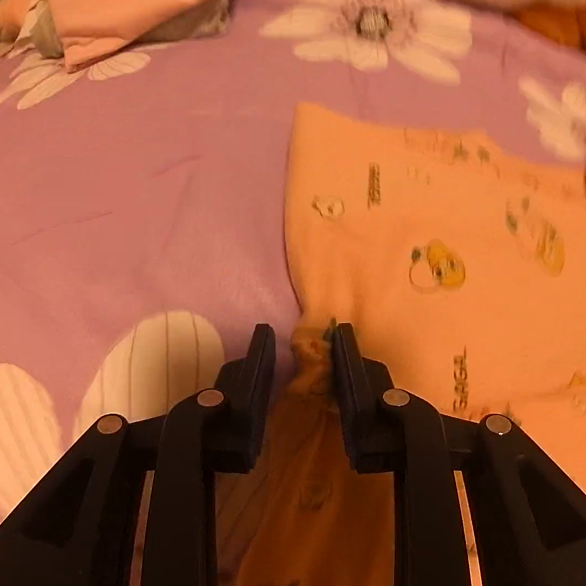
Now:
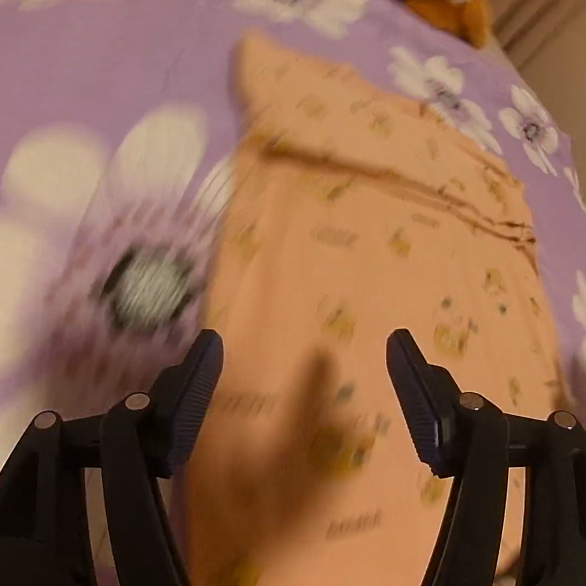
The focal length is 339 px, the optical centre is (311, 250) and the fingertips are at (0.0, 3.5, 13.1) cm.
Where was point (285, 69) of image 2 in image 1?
[375, 151]
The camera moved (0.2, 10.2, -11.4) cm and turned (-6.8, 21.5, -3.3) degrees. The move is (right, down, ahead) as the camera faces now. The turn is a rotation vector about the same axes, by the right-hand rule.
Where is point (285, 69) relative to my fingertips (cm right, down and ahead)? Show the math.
In image 1: (375, 151)
Lens distortion: too large to triangulate
Estimated depth ≈ 28.0 cm
Right of the camera ≈ -2.3 cm
Down from the camera ≈ -16.7 cm
From the fingertips = (right, down, depth) - fingertips = (-2.3, -16.7, 28.0) - (0.0, 3.5, 13.1) = (-2.3, -20.2, 14.9) cm
Would closing now pinch that exact spot? no
